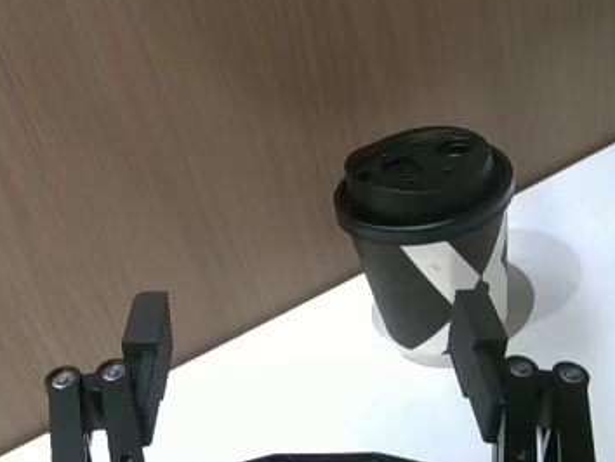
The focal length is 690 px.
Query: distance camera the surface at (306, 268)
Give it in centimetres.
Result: about 44.1 cm
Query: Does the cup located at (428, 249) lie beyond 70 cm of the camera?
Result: no
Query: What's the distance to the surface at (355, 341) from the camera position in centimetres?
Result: about 40.4 cm
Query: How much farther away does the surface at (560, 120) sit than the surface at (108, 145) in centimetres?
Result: about 13.7 cm
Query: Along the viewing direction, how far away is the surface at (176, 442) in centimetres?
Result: about 37.2 cm
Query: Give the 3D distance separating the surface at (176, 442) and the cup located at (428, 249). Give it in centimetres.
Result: about 17.2 cm
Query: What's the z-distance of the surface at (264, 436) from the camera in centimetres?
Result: about 35.8 cm
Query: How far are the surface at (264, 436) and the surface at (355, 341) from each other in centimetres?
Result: about 7.9 cm
